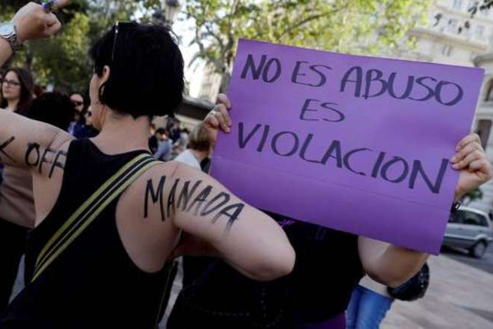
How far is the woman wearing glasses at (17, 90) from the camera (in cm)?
379.7
